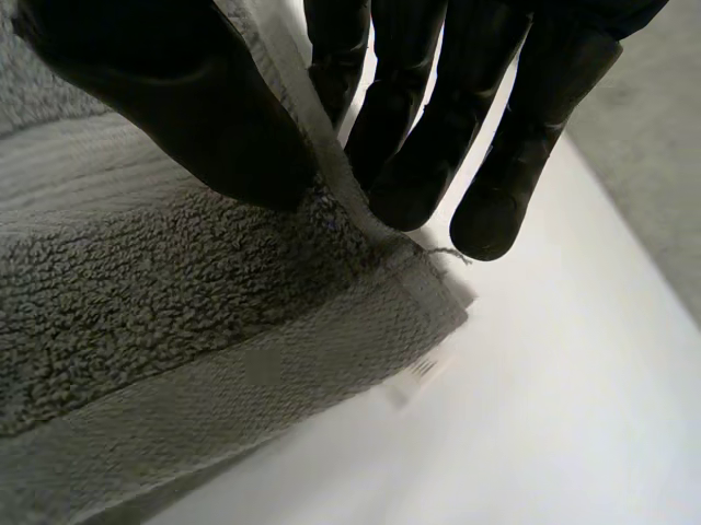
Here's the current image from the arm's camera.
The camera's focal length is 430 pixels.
Operator: Depth estimate for the point at <585, 109>, please. (Unit: meters)
Robot: 0.542 m
Operator: Compute the depth of the point at <595, 113> in camera coordinates. (Unit: meters)
Robot: 0.535 m
Operator: What depth does the camera see the point at <650, 249> at (meters)?
Robot: 0.527 m
Operator: Can you estimate how far the point at <650, 249> is from the point at <595, 113> (meters)?
Robot: 0.183 m
Operator: In terms of distance to the camera, which is greater: the point at <633, 67> or the point at <553, 443>?
Robot: the point at <633, 67>
